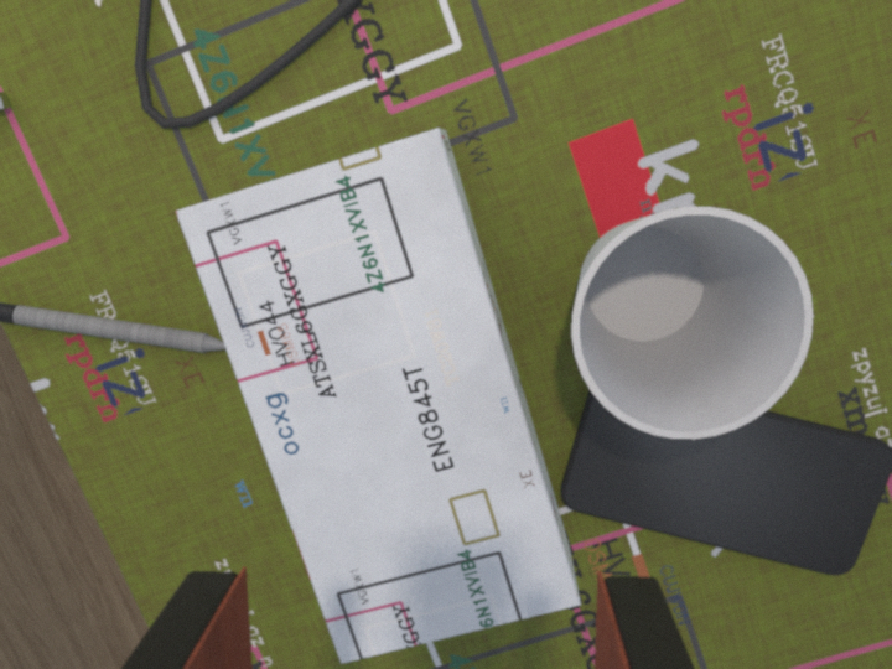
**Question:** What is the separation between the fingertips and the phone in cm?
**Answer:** Around 33.3 cm.

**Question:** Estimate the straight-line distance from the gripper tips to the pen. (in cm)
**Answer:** Around 34.1 cm.

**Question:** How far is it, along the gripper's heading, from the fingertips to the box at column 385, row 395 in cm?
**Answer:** Around 23.7 cm.

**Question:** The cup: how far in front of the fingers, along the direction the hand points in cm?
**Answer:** Around 28.9 cm.

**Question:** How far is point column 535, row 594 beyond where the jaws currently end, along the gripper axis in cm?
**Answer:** Around 23.8 cm.

